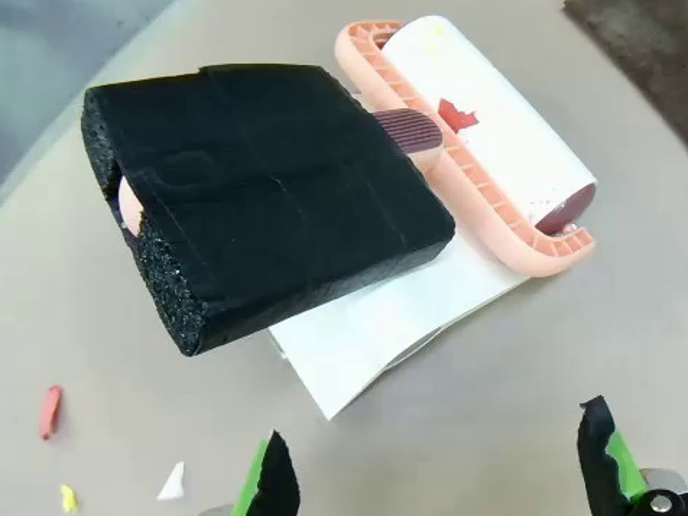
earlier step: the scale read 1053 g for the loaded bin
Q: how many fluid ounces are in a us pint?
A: 16 fluid ounces
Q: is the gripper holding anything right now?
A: no, it's empty
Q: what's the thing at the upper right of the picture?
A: a white roller in a pink frame
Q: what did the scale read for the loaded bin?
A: 1053 g
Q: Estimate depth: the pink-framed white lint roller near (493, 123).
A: Maybe 190 millimeters.
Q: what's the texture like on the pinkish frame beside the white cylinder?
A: ribbed, with a row of small notches
